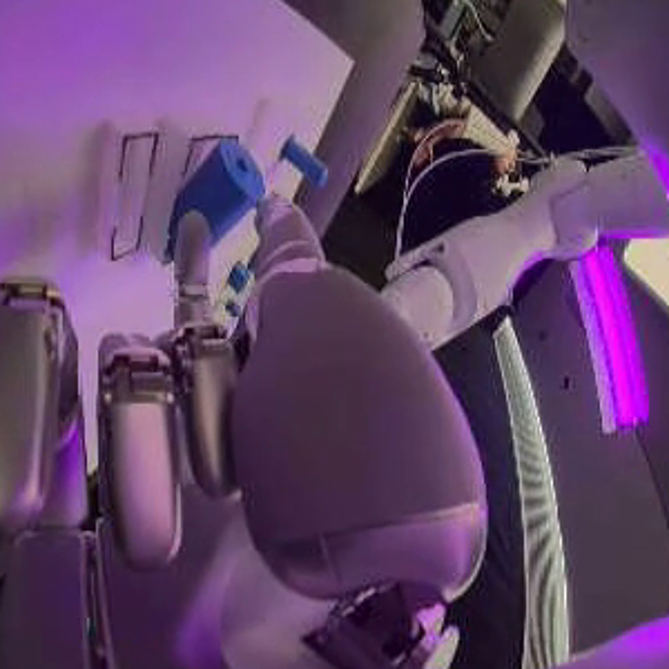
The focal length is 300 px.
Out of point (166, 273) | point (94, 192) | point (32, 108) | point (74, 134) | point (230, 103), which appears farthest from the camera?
point (166, 273)

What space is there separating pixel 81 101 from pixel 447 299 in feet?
1.331

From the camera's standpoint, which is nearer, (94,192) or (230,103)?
(94,192)

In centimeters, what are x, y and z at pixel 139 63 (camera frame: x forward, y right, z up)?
(8.2, -7.3, 8.8)

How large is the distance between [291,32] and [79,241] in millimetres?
171

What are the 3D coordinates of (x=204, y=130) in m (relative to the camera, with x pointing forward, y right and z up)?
(0.144, -0.071, 0.095)

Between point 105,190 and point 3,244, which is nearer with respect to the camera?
point 3,244

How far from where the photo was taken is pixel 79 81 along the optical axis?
0.063m

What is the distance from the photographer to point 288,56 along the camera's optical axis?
0.176 m

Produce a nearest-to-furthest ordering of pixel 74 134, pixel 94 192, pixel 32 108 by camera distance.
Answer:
1. pixel 32 108
2. pixel 74 134
3. pixel 94 192

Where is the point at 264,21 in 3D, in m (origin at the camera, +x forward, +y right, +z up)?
(0.133, -0.031, 0.145)

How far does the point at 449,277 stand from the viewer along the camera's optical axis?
410 millimetres

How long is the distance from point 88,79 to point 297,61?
16.6cm

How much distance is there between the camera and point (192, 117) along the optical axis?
0.426 ft

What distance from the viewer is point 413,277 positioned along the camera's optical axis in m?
0.397

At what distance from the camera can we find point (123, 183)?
0.099 m

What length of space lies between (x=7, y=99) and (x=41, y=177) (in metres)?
0.030

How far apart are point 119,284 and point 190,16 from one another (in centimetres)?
12.8

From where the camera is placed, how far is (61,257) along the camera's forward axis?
95 millimetres

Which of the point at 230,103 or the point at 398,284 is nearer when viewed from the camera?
the point at 230,103

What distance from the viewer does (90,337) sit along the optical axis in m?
0.143

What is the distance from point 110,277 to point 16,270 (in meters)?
0.062

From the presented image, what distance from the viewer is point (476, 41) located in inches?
43.83
